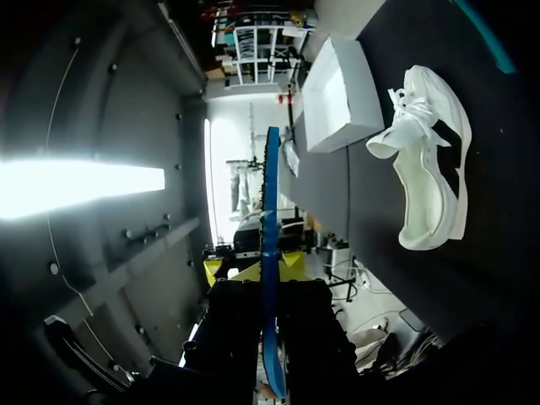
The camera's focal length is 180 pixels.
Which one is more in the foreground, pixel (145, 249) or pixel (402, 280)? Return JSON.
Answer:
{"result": "pixel (402, 280)"}
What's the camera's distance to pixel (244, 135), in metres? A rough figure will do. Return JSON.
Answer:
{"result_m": 4.5}
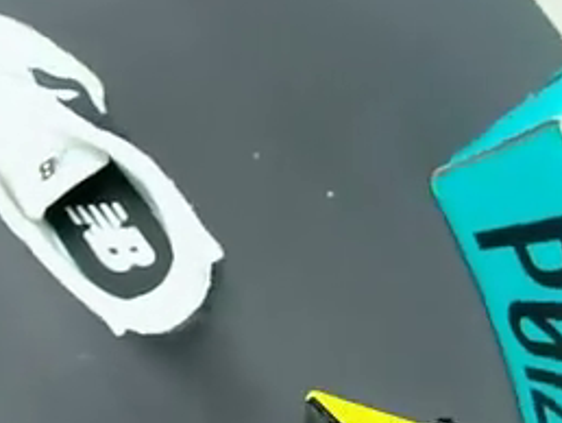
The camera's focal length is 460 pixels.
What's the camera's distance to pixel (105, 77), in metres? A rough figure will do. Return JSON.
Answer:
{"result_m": 0.3}
